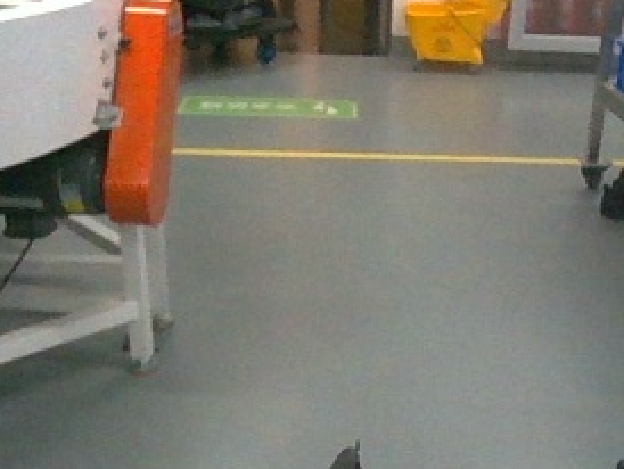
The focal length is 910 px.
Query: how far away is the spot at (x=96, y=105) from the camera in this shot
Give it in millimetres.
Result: About 1720 millimetres.
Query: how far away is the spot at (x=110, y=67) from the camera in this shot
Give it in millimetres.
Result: About 1744 millimetres.
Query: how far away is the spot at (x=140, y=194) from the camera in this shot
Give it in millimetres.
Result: About 1748 millimetres.
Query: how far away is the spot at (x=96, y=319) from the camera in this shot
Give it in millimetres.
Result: About 1991 millimetres.
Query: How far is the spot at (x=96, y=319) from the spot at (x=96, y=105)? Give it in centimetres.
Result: I get 50.2 centimetres.
